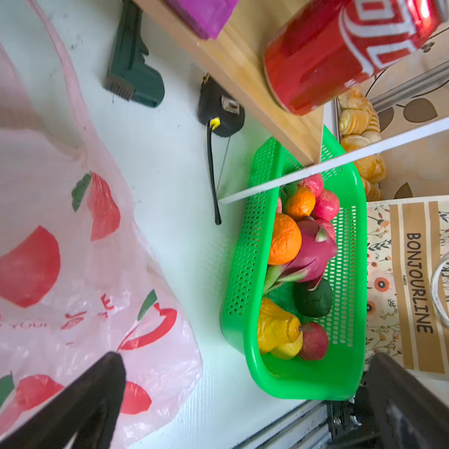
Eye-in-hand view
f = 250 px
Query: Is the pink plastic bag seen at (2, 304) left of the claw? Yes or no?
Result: Yes.
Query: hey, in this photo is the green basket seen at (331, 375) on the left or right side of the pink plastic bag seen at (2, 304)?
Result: Right.
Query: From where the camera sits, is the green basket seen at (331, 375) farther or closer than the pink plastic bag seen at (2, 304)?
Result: Farther.
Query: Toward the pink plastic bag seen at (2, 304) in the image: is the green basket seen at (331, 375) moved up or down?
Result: Up.
